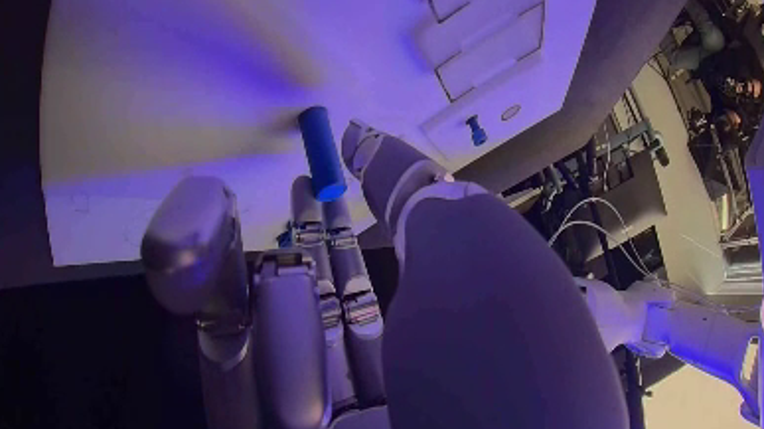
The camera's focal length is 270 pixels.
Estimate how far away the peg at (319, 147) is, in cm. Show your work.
Real size: about 4.4 cm
Edge pixels: (309, 107), (333, 201)
Size in pixels = sqrt((333 - 309)^2 + (201 - 107)^2) = 97 px
Depth = focal length * real size / size in pixels = 270 * 4.4 / 97 = 12.2 cm
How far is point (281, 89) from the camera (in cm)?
11.8
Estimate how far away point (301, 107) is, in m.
0.136
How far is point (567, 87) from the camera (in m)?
0.257
